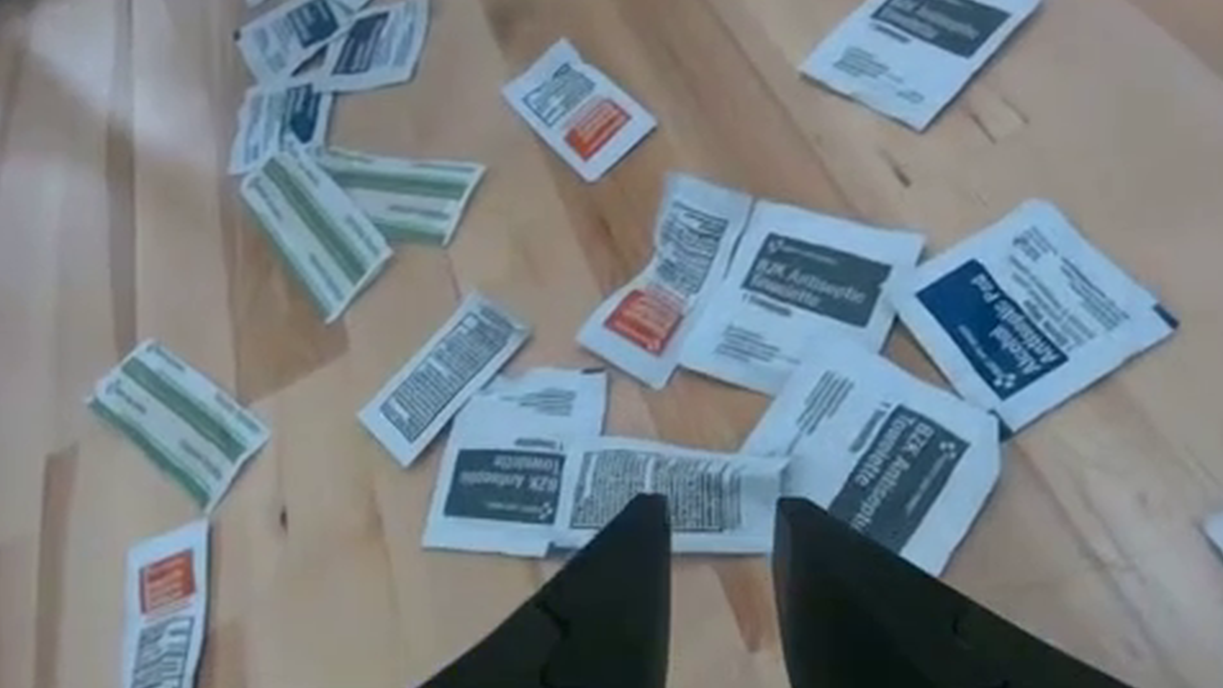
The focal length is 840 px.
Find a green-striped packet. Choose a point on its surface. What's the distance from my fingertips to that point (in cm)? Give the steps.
Where the fingertips would meet: pixel (729, 532), depth ≈ 10.9 cm
Green-striped packet: pixel (165, 406), depth ≈ 30.2 cm
Ahead = object depth - fingertip depth = 30.2 - 10.9 = 19.3 cm
Right of the fingertips ≈ -18.6 cm
Down from the fingertips ≈ -1.2 cm
Distance = √(ahead² + right² + down²) = √(19.3² + (-18.6)² + (-1.2)²) = 26.8 cm
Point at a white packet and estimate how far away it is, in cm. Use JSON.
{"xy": [913, 44], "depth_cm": 25.5}
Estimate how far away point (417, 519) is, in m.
0.24
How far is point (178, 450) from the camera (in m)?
0.29
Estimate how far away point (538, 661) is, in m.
0.06
